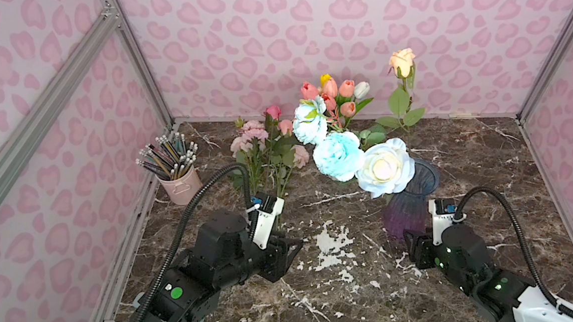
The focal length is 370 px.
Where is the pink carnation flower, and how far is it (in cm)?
(253, 129), 106.7 cm
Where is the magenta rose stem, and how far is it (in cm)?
(272, 149), 110.8 cm
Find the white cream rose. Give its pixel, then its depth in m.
(385, 169), 0.553 m
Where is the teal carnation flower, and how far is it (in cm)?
(339, 153), 55.4 cm
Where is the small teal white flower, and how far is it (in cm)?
(310, 121), 52.3 cm
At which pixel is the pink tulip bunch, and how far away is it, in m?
(343, 102), 0.831 m
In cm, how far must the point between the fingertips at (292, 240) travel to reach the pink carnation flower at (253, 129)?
43.2
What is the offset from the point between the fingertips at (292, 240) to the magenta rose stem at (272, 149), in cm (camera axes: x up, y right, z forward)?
17.7, -9.6, 37.4
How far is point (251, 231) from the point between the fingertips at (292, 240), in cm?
9.1
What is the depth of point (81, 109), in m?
0.87
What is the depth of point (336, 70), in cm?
113.0
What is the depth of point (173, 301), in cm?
49.8
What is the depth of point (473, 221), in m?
0.99
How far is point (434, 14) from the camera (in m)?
1.00
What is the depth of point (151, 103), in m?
1.17
